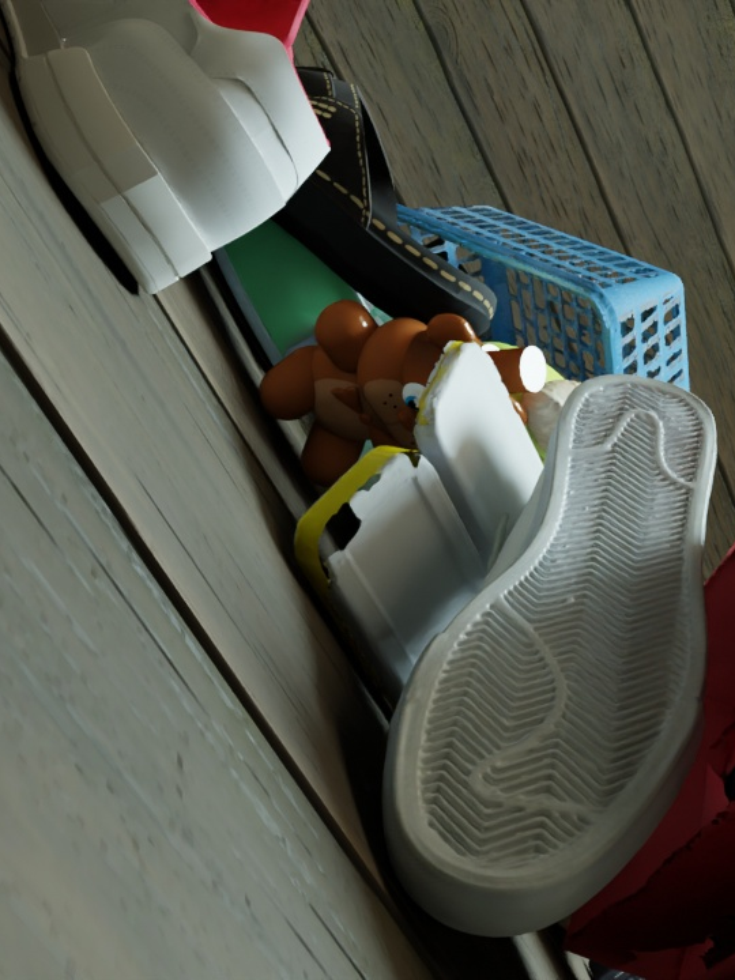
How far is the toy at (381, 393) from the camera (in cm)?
55.4
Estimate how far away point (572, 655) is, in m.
0.386
